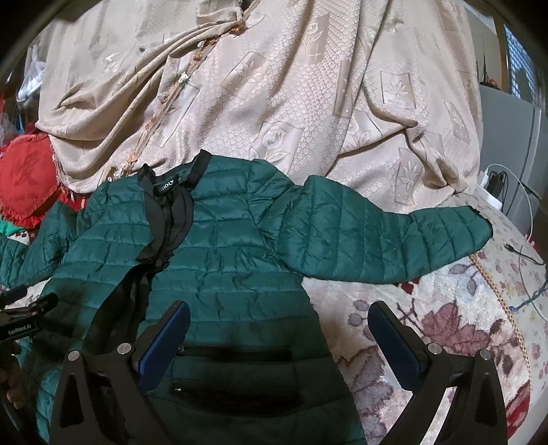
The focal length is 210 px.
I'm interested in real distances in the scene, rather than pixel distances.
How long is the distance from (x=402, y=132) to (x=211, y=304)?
0.514m

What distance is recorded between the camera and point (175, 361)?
0.545 ft

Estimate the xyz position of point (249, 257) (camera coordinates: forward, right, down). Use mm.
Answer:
(317, -39, 25)

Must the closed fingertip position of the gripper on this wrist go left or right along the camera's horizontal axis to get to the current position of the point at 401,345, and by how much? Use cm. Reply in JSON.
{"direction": "right", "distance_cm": 5.2}

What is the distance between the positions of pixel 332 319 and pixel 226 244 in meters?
0.196

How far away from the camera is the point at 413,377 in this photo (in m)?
0.056

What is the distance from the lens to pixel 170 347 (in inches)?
3.14

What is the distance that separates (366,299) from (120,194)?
20.22 inches

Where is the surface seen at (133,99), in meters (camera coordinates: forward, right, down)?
(0.346, -0.353, -0.353)

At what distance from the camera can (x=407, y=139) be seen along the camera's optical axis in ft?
1.221

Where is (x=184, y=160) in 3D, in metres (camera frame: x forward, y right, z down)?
(0.408, -0.200, -0.178)

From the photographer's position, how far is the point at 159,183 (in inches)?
14.78

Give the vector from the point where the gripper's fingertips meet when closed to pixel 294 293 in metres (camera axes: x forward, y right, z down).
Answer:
(0.135, 0.023, 0.031)

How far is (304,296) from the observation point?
0.862 feet

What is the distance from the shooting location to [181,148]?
405 millimetres

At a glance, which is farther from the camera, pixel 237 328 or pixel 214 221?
pixel 214 221

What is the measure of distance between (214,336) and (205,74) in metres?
0.527

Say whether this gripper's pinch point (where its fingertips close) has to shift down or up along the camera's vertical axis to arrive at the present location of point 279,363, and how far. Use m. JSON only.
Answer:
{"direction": "down", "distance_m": 0.083}

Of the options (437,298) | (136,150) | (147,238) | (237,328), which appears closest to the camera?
(237,328)

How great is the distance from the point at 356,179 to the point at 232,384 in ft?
1.318

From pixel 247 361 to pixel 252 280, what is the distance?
117 mm

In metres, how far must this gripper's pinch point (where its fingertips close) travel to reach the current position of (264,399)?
0.107

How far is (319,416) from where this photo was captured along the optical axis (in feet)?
0.454

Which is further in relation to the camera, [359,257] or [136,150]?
[136,150]

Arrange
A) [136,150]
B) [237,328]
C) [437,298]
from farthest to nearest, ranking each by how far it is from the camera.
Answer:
[136,150], [437,298], [237,328]

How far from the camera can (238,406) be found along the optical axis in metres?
0.141
